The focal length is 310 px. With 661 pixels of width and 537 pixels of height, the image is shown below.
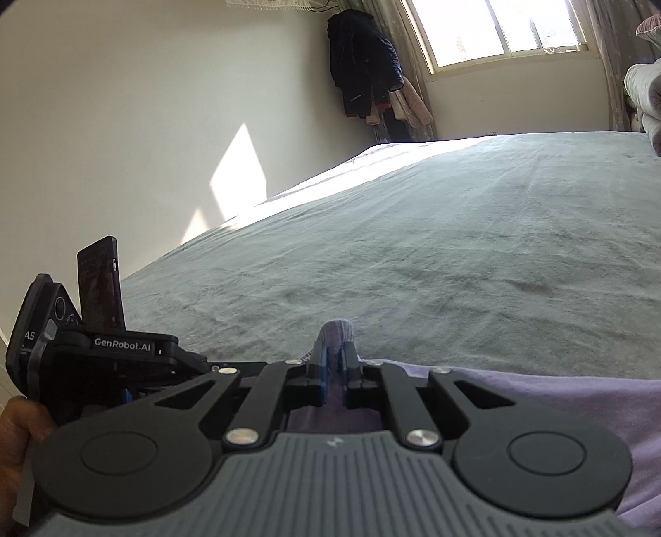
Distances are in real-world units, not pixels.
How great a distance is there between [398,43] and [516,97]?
104.6cm

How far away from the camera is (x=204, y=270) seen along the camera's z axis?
2.221 ft

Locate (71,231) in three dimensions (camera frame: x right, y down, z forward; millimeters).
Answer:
(-1321, -214, 1124)

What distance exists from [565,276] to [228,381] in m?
0.328

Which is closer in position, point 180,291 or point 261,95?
point 180,291

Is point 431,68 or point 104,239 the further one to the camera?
point 431,68

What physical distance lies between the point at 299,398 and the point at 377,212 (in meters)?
0.568

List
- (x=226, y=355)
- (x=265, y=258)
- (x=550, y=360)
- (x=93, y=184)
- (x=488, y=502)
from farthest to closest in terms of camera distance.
(x=93, y=184) > (x=265, y=258) > (x=226, y=355) > (x=550, y=360) > (x=488, y=502)

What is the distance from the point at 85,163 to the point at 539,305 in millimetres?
1825

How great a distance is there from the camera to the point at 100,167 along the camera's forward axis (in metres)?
1.194

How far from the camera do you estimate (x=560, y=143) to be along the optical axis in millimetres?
762

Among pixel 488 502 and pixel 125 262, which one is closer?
pixel 488 502

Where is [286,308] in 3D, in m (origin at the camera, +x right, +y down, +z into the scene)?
(-0.060, 0.044, 0.394)

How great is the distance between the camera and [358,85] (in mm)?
2076

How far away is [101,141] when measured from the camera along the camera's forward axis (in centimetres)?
116.8

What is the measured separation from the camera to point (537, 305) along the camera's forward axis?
24.2cm

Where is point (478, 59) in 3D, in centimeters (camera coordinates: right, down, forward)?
(113.7, -167.3, 175.6)

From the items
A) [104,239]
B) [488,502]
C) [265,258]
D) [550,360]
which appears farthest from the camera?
[265,258]

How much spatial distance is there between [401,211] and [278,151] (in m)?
1.636

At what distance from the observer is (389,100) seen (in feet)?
7.006

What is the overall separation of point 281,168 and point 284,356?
1916mm

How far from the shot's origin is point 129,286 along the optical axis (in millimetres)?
804

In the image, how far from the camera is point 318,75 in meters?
2.117
